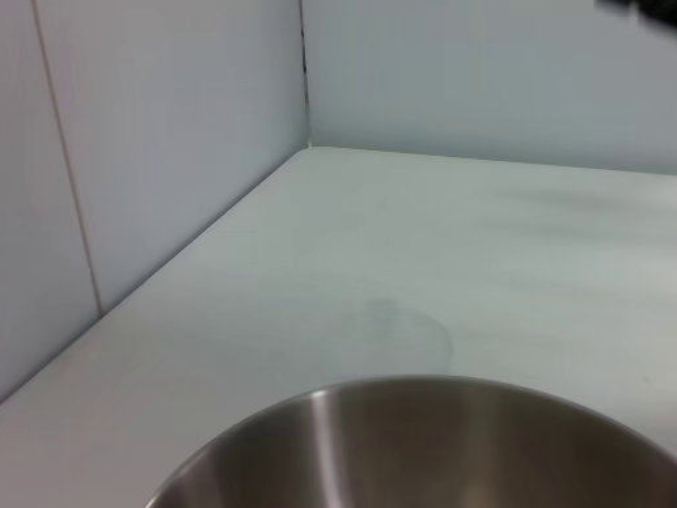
(1) Is the point at (x=410, y=330) or pixel (x=572, y=449) the nearer one?
Solution: pixel (x=572, y=449)
(2) Pixel (x=630, y=200) is how far from pixel (x=131, y=15)? A rough figure will do.
Solution: approximately 448 millimetres
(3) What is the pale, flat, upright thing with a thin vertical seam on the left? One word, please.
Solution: Wall
(4) How far is the point at (x=410, y=330) from pixel (x=359, y=151)? A rough figure will do.
Solution: approximately 355 millimetres
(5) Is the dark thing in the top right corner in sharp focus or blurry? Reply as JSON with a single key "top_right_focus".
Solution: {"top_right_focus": "blurry"}
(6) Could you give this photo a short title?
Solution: Empty White Corner
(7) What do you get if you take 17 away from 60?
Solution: Taking 17 away from 60 leaves 43.
